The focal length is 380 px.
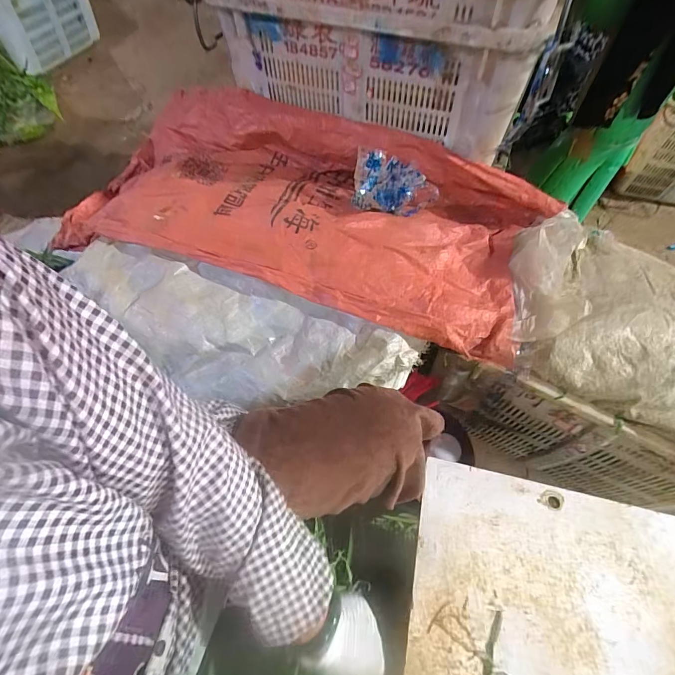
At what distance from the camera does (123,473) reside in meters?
0.28

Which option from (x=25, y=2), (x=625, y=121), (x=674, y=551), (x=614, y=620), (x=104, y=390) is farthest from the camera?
(x=25, y=2)

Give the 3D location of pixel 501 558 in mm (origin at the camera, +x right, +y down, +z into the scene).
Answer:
(242, 325, 560)

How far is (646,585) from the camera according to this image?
0.55 metres

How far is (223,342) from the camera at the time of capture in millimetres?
649

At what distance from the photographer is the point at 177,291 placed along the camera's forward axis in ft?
2.19

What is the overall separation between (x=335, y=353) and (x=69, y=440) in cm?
45.8

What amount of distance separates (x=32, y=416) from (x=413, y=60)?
31.88 inches

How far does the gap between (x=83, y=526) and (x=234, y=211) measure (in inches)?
24.52

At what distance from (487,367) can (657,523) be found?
34.6 cm

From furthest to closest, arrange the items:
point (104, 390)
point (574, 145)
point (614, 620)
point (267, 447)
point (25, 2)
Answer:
point (25, 2)
point (574, 145)
point (614, 620)
point (267, 447)
point (104, 390)

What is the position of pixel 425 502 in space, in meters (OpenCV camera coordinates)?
(0.139, 0.261, 0.600)

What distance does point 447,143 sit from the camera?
2.666 ft

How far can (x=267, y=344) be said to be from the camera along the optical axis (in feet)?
2.18

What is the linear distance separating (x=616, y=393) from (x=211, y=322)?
69.3cm

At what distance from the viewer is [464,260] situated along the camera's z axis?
79.2cm

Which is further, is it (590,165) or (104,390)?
(590,165)

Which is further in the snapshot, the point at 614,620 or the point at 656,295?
the point at 656,295

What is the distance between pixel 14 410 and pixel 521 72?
85.5 centimetres

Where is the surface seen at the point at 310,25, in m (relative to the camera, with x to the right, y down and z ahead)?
(-0.046, -0.534, 0.652)

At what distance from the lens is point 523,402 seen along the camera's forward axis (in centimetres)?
74.3

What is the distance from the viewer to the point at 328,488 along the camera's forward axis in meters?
0.46
